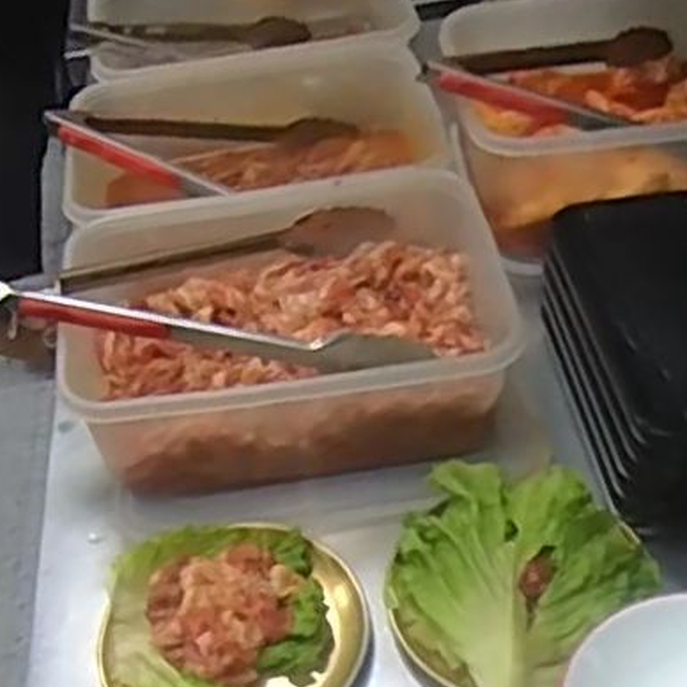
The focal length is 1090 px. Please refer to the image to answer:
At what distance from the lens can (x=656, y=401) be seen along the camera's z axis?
649mm

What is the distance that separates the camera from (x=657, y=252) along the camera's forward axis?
2.471ft

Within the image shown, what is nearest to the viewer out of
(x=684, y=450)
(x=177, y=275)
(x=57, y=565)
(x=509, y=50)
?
(x=684, y=450)

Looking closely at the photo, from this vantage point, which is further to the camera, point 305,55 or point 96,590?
point 305,55

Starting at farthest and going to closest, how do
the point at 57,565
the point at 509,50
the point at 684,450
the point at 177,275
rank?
the point at 509,50 → the point at 177,275 → the point at 57,565 → the point at 684,450

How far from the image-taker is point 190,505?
29.82 inches

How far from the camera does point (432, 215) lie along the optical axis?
84.3 cm

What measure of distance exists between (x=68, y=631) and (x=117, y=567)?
5.1 cm

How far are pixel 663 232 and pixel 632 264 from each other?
41mm

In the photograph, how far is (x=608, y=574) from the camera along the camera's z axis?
0.638m

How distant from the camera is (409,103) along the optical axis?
102.9 centimetres

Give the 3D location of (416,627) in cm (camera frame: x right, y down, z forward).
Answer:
(4.5, 17.6, 65.9)

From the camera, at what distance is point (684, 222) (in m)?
0.779

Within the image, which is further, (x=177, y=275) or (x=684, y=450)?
(x=177, y=275)

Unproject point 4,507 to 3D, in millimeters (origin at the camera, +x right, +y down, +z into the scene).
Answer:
(-585, 284, 1840)

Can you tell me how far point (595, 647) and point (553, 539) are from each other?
14.0cm

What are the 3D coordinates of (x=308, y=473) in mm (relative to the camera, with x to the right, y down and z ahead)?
(-24, 92, 757)

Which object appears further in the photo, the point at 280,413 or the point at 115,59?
the point at 115,59

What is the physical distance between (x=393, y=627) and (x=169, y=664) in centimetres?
14.1

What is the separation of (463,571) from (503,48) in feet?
1.645

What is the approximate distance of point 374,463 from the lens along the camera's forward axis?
29.84 inches

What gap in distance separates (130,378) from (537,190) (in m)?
0.350

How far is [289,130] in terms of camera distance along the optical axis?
39.84 inches
